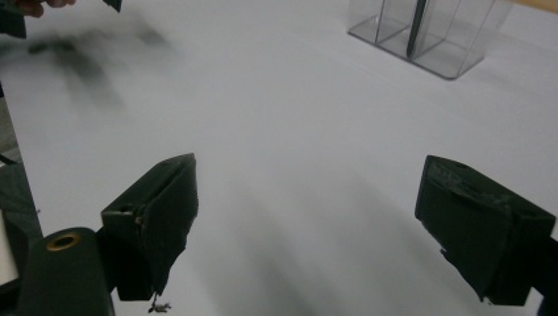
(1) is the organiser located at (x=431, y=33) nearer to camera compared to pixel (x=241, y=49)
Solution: yep
